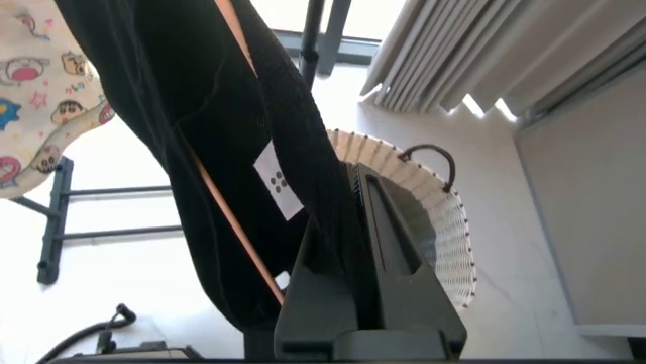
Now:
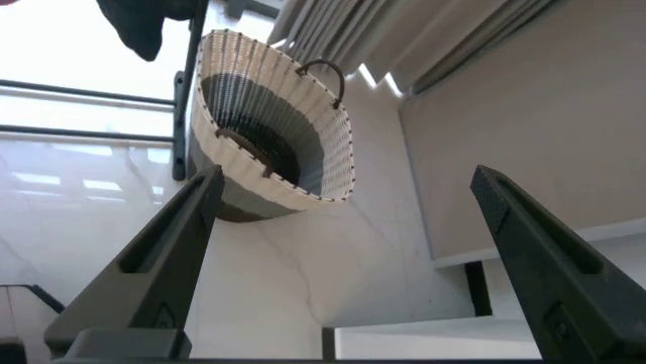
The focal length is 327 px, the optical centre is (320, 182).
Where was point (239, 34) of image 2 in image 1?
[335, 130]
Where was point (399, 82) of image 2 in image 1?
[512, 106]
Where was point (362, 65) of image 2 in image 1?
[467, 95]
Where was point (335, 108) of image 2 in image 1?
[446, 191]
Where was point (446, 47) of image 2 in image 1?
[577, 63]
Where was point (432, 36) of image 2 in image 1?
[556, 54]
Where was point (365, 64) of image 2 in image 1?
[471, 94]
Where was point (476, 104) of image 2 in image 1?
[629, 132]
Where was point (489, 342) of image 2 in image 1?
out of view
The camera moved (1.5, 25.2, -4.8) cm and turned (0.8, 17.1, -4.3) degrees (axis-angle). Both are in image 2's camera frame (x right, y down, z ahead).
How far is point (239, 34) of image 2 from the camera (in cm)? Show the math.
Match in image 1: (335, 130)
Lens distortion: small
Corrected for the turn = (335, 130) rotated by (-0.8, -17.1, 4.3) degrees = (240, 131)
Parallax in y = 131 - 34 = 97 px
Pixels from centre = 131 - 182 = -51 px
Depth = (focal length * move down - pixels from centre * move ahead) / parallax = (327 * 25.2 - (-51) * (-4.8)) / 97 = (8240.4 - 244.8) / 97 = 7995.6 / 97 = 82.4 cm
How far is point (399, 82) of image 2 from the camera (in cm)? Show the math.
Match in image 1: (512, 106)
Lens distortion: small
Corrected for the turn = (512, 106) rotated by (-0.8, -17.1, 4.3) degrees = (401, 129)
Parallax in y = 129 - 82 = 47 px
Pixels from centre = 129 - 182 = -53 px
Depth = (focal length * move down - pixels from centre * move ahead) / parallax = (327 * 25.2 - (-53) * (-4.8)) / 47 = (8240.4 - 254.4) / 47 = 7986 / 47 = 169.9 cm
